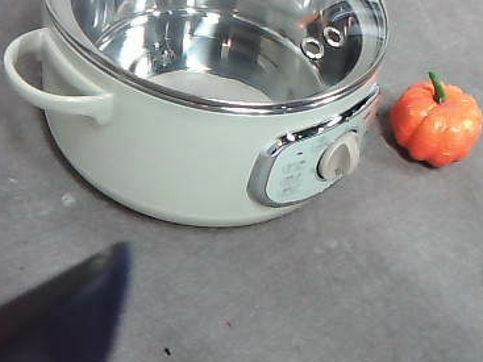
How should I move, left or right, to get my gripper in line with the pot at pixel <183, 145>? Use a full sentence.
Relative to the end effector, the pot at pixel <183, 145> falls on the left.
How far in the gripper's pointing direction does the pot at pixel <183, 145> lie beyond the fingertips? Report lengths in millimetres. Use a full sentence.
The forward distance from the fingertips along the tool axis to the pot at pixel <183, 145> is 223 millimetres.
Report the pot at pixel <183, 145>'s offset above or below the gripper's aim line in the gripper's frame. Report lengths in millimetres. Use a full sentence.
The up/down offset of the pot at pixel <183, 145> from the tool axis, in the tool frame, is 60 millimetres down.
